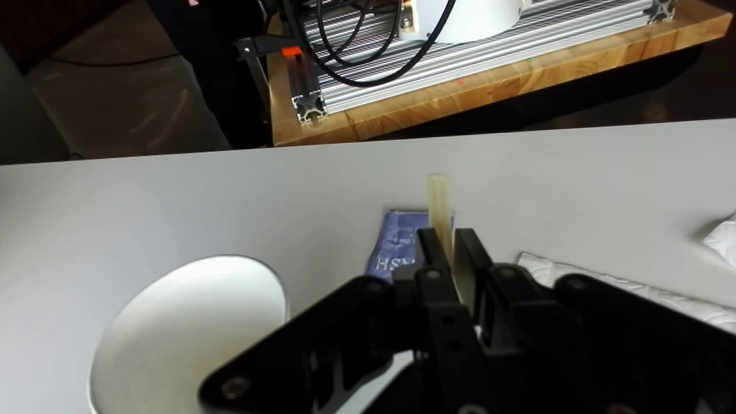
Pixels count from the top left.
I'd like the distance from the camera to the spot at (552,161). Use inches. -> 15.0 in
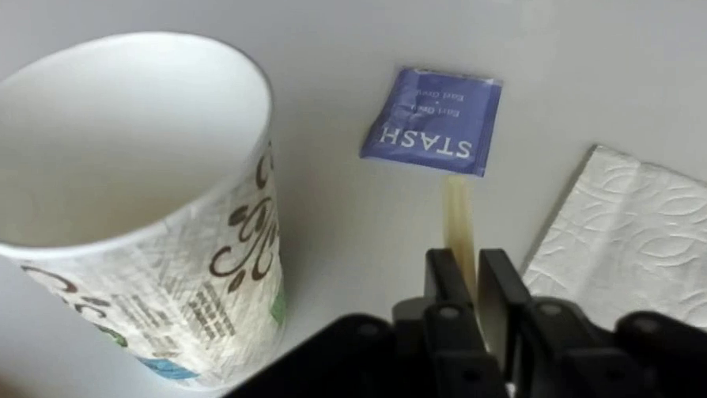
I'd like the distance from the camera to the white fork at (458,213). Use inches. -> 6.9 in
